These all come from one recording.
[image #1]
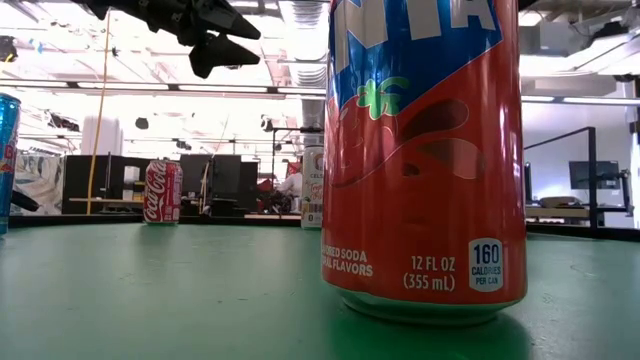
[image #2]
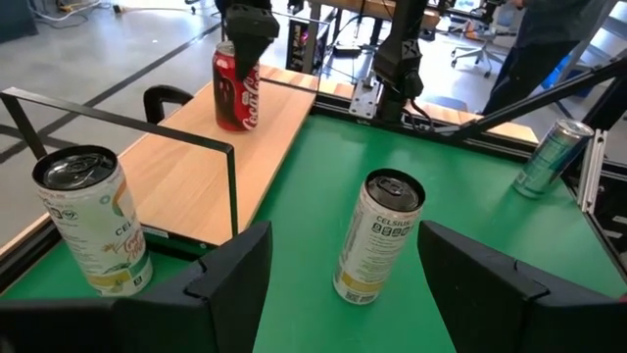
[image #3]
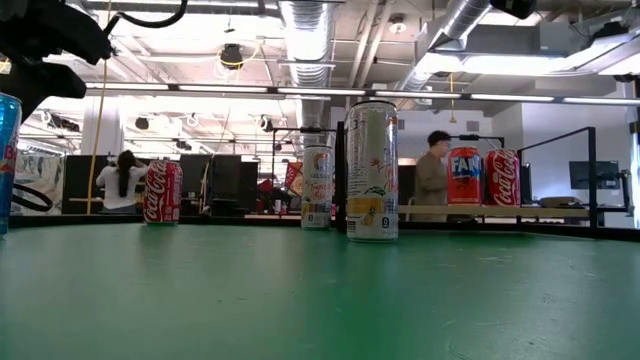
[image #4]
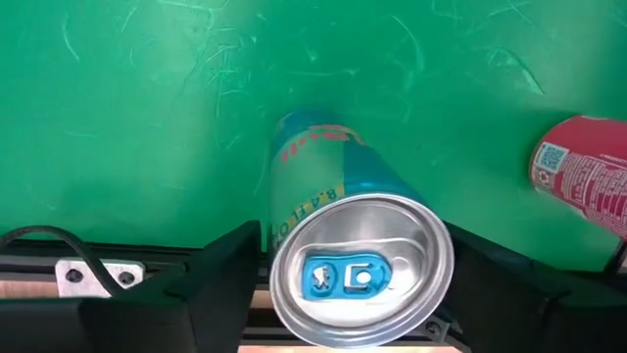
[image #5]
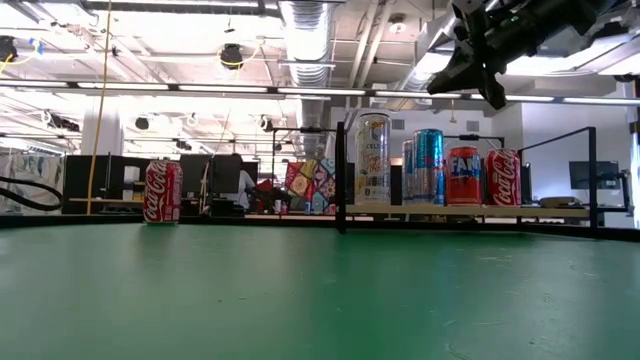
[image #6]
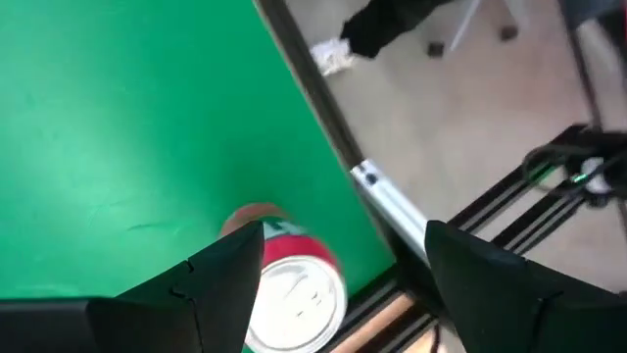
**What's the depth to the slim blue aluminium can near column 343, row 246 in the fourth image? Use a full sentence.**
The range from the camera to the slim blue aluminium can near column 343, row 246 in the fourth image is 90 mm.

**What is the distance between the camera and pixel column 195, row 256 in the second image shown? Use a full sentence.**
Pixel column 195, row 256 in the second image shown sits 377 mm from the camera.

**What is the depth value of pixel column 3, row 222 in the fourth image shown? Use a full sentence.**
The camera sees pixel column 3, row 222 in the fourth image shown at a depth of 184 mm.

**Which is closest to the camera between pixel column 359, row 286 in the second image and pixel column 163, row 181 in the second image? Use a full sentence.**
Of pixel column 359, row 286 in the second image and pixel column 163, row 181 in the second image, nearest the camera position is pixel column 359, row 286 in the second image.

